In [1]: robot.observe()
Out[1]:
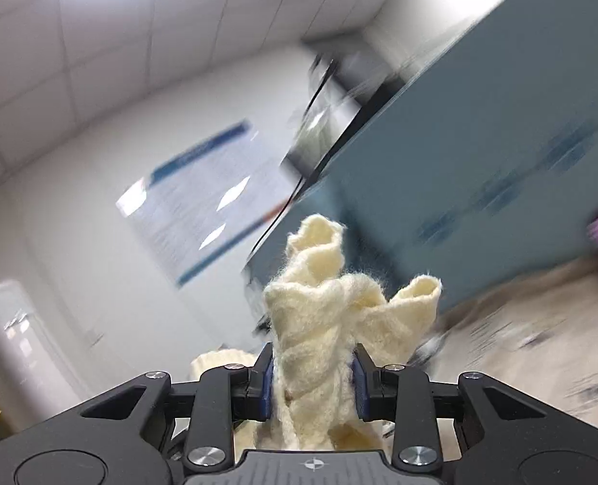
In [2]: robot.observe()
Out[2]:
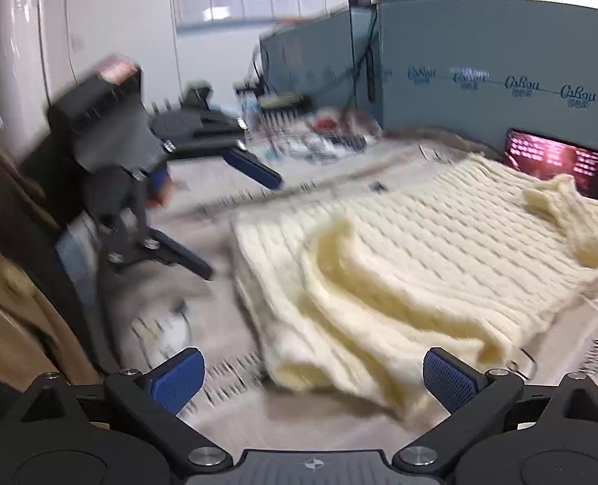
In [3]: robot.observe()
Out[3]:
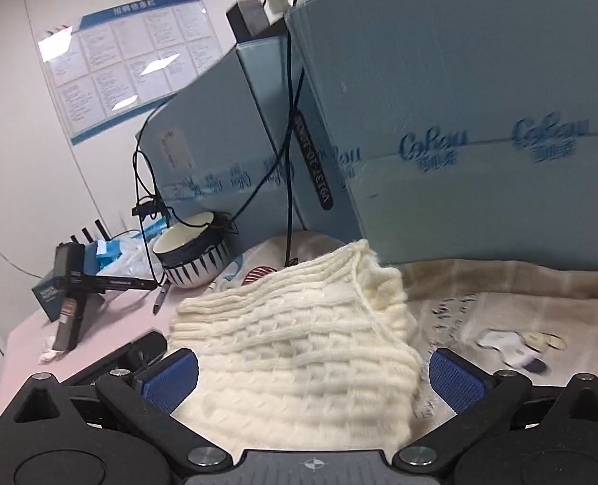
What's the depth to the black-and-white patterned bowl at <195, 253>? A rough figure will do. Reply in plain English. In this image, the depth of the black-and-white patterned bowl at <195, 253> is roughly 0.5 metres.
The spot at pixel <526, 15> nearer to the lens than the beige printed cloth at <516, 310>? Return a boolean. True
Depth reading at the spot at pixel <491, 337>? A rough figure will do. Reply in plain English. Relative to the camera, the spot at pixel <491, 337> sits at a depth of 0.2 metres.
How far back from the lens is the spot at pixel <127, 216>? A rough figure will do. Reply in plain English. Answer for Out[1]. The spot at pixel <127, 216> lies at roughly 2.1 metres from the camera.
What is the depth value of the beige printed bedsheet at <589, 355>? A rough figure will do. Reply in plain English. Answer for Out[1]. The range from the camera to the beige printed bedsheet at <589, 355> is 0.2 metres.
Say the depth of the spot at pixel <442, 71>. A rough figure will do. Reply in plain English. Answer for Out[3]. In camera coordinates, the spot at pixel <442, 71> has a depth of 0.2 metres.
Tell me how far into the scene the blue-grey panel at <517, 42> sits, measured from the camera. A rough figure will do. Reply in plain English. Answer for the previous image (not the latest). The camera is separated from the blue-grey panel at <517, 42> by 0.4 metres.
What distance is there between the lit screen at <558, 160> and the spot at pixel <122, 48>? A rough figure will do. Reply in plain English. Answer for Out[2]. The distance of the lit screen at <558, 160> from the spot at pixel <122, 48> is about 2.2 metres.
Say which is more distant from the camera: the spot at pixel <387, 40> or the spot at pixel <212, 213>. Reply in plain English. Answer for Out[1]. Of the two, the spot at pixel <387, 40> and the spot at pixel <212, 213>, the farther is the spot at pixel <387, 40>.
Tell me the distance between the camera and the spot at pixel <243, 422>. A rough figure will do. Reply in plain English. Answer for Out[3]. The spot at pixel <243, 422> has a depth from the camera of 0.2 metres.
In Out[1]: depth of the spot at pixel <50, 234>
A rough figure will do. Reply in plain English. The range from the camera to the spot at pixel <50, 234> is 1.9 metres.
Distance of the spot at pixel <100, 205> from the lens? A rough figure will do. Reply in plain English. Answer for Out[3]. The distance between the lens and the spot at pixel <100, 205> is 1.8 metres.
